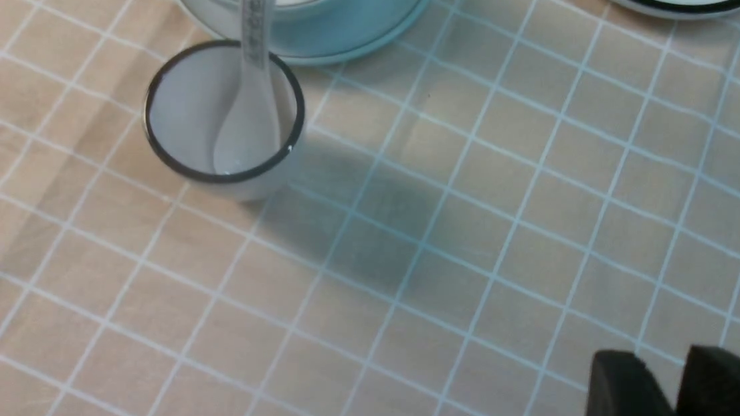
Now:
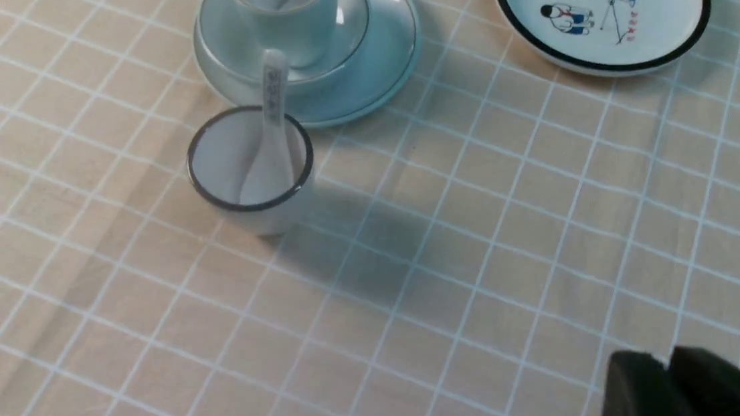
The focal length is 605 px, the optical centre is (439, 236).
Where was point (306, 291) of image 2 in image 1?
[292, 271]
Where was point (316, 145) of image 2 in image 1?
[309, 91]
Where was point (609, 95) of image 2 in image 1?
[668, 41]
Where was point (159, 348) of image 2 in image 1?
[115, 332]
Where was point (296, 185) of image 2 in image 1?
[284, 147]
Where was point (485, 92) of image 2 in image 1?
[518, 29]
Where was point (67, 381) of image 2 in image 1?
[6, 367]
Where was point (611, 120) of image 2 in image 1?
[667, 73]
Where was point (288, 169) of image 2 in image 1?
[273, 126]
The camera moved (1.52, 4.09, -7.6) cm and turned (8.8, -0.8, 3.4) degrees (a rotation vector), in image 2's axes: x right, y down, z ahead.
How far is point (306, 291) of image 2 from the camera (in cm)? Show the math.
Same point in image 1: (292, 271)
Lens distortion: small
Without the rotation = (292, 271) rotated by (-8.8, 0.8, -3.4) degrees = (303, 374)
Shift in y = 374 - 291 = 83 px
Pixels from centre = 374 - 236 = 138 px
Depth = (focal length * move down - pixels from centre * move ahead) / shift = (605 * 4.09 - 138 * (-7.6)) / 83 = (2474.45 - (-1048.8)) / 83 = 3523.25 / 83 = 42.4 cm
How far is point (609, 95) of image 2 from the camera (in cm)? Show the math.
Same point in image 1: (668, 41)
Lens distortion: small
Without the rotation = (668, 41) rotated by (-8.8, 0.8, -3.4) degrees = (660, 126)
Shift in x = 660 - 609 = 51 px
Pixels from centre = 660 - 439 = 221 px
Depth = (focal length * move right - pixels from centre * move ahead) / shift = (605 * 1.52 - 221 * (-7.6)) / 51 = (919.6 - (-1679.6)) / 51 = 2599.2 / 51 = 51.0 cm
